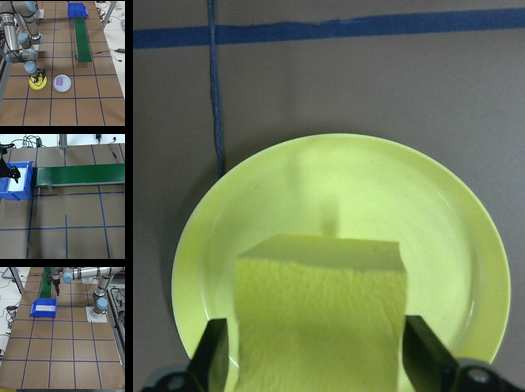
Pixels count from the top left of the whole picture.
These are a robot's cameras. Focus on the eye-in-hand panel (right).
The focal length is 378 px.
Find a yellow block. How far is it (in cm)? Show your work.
Pixel: (321, 318)
Opposite edges: (236, 313), (404, 313)
Size in the image = 404 - 236 = 168 px
Physical size ≈ 6.6 cm
Depth = focal length * physical size / size in the image = 378 * 6.6 / 168 = 14.8 cm
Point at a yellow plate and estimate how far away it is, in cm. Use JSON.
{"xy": [447, 212], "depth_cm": 21.0}
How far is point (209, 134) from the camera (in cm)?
21.9
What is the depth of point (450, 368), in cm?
11.8
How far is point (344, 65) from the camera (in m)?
0.207
